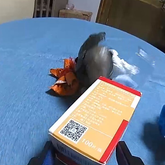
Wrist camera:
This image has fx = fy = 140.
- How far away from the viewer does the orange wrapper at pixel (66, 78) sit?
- Depth: 0.207 meters.
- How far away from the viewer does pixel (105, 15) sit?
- Depth: 2.340 meters.
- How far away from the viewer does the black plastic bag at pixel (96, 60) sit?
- Depth: 0.163 meters.
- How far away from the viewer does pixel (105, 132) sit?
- Depth: 0.093 meters.
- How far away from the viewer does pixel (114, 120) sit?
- Depth: 0.102 meters.
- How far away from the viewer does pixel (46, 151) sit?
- Depth: 0.090 meters.
